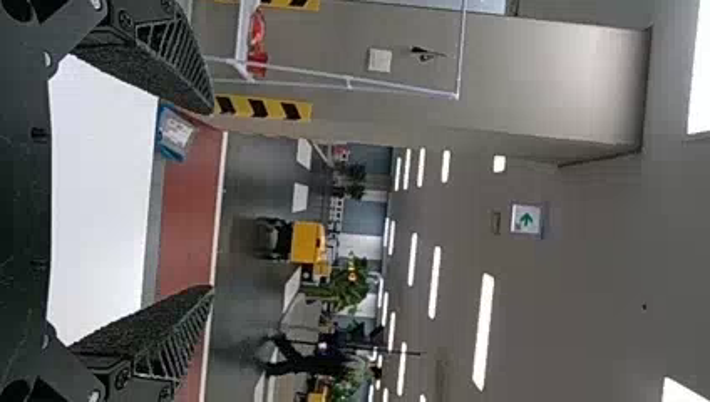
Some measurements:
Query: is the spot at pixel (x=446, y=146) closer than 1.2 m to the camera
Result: nope
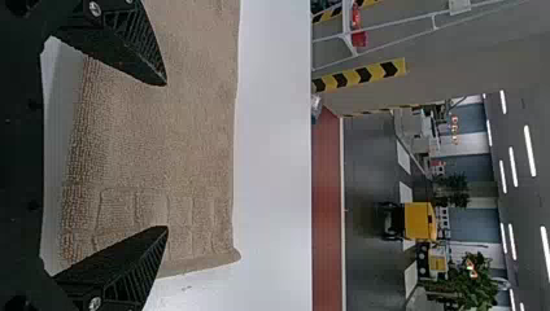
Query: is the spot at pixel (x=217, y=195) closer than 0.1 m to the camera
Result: nope
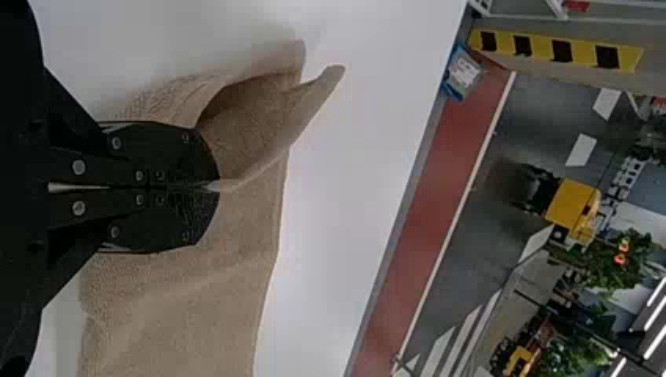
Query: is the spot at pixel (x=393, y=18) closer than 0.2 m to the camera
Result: nope
